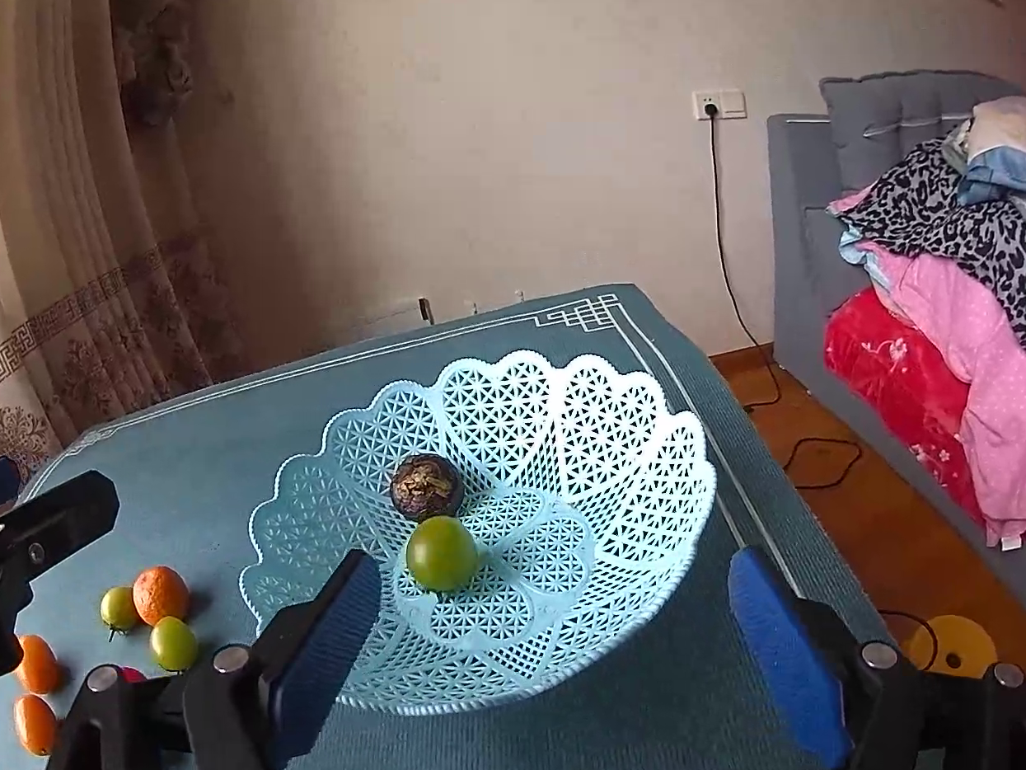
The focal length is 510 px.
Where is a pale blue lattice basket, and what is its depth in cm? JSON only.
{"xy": [589, 487], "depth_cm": 27.0}
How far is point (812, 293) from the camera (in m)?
1.39
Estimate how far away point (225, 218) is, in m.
1.15
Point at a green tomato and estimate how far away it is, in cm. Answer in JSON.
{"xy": [438, 554], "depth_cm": 21.8}
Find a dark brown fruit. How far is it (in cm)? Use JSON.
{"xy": [424, 487], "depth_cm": 26.1}
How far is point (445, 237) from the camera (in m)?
1.34
